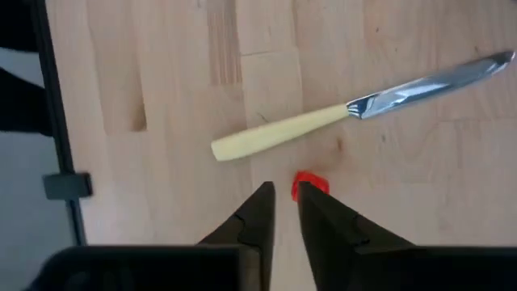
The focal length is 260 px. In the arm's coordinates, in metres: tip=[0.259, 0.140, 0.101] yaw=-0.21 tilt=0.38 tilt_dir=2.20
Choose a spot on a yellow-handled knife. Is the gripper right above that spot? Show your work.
Yellow-handled knife: pixel (324, 120)
Where the gripper would land: (310, 157)
Gap right in the image ~ 0.010 m
Gap up in the image ~ 0.030 m
Image right, in the arm's axes = (cos(yaw), sin(yaw)) = (cos(-0.21), sin(-0.21)) = (0.978, -0.208)
Image up, in the arm's axes = (-sin(yaw), cos(yaw)) = (0.208, 0.978)
Move = gap right * image right + gap up * image up = 0.010 * (0.978, -0.208) + 0.030 * (0.208, 0.978) = (0.016, 0.027) m
Target = tip + move = (0.259, 0.140) + (0.016, 0.027) = (0.275, 0.167) m
Length of the move = sqrt(0.016**2 + 0.027**2) = 0.031 m
Lined up (within 0.02 m)? 0.031 >= 0.02, so no
